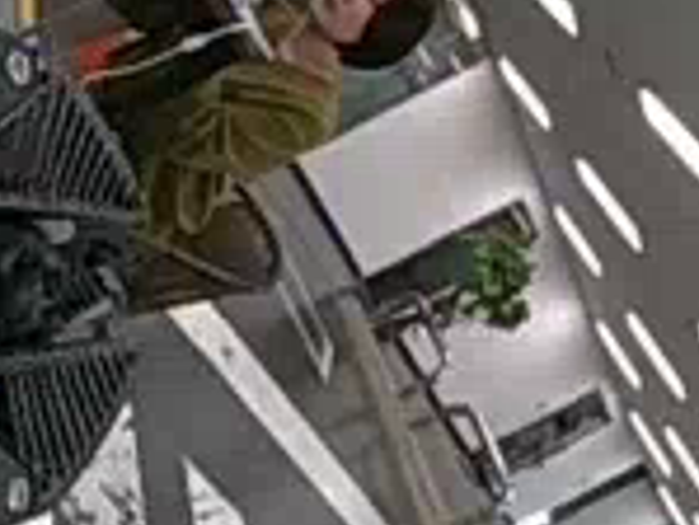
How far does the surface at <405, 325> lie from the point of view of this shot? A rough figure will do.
25 feet
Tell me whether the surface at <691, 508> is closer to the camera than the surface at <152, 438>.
no
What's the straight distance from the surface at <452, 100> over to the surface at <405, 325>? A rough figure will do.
6 feet
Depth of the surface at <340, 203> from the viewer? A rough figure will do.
25 feet
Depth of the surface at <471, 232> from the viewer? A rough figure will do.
25 feet
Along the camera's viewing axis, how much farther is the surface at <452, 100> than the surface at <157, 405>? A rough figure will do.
13 feet
